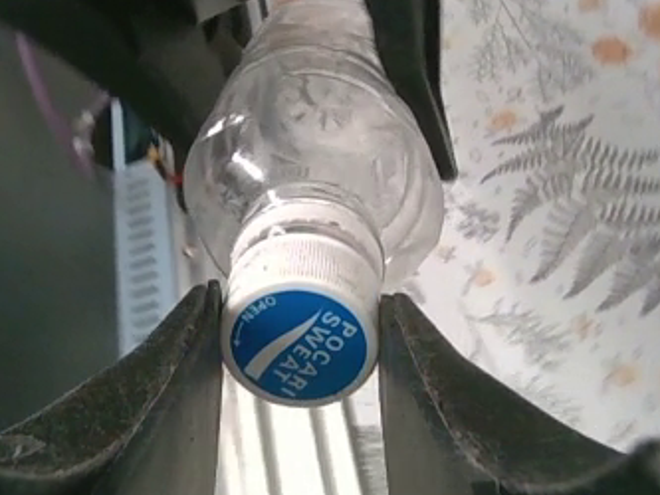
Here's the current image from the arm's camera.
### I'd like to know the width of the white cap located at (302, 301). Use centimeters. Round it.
3 centimeters

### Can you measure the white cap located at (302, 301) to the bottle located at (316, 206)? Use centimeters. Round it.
3 centimeters

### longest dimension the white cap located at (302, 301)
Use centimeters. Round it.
4 centimeters

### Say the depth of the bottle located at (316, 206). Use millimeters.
154 millimeters

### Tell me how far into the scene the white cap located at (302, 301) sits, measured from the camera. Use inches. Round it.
5 inches

